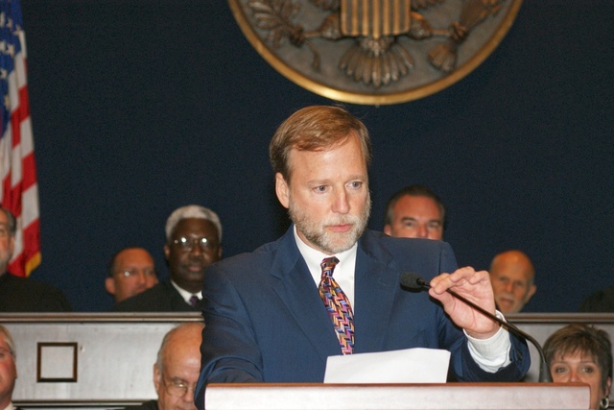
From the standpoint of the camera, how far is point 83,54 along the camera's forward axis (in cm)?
1538

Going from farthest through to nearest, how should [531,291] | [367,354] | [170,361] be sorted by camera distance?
[531,291], [170,361], [367,354]

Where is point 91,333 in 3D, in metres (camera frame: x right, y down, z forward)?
(-1.12, 0.67, 10.52)

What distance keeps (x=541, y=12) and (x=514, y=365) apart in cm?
1075

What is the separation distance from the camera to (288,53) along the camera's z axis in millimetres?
15367

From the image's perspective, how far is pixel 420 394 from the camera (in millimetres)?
3840

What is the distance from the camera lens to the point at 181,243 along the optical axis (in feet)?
43.1

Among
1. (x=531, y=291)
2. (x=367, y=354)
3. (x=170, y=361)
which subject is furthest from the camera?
(x=531, y=291)

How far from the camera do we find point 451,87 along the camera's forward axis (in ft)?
50.8

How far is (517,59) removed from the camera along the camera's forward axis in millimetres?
15445

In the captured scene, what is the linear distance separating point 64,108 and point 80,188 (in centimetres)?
63

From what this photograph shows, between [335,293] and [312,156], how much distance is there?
0.40 m

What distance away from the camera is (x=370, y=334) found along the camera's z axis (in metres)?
5.13

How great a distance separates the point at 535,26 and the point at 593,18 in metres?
0.45

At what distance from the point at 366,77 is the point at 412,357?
1078cm

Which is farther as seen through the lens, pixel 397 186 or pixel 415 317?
pixel 397 186

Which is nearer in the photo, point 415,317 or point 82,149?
point 415,317

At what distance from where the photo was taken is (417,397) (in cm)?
384

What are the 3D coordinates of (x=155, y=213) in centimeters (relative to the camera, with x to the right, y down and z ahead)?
(-115, 7, 1540)

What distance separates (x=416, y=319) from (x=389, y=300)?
9 centimetres

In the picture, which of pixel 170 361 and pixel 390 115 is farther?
pixel 390 115

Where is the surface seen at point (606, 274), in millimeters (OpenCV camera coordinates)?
(2289, 527, 15391)

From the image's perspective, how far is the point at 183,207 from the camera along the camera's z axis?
13.6 m
